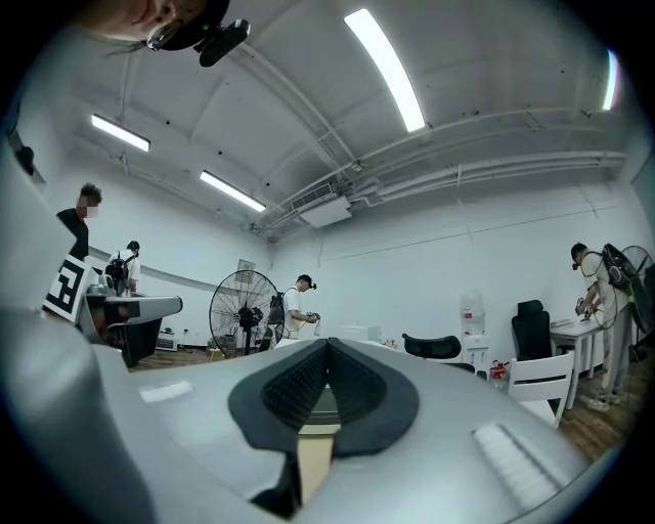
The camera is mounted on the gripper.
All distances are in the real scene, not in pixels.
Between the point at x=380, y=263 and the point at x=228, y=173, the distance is 3.27 metres.
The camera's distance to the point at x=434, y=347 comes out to 0.66 metres.
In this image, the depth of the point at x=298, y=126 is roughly 1.61 metres.
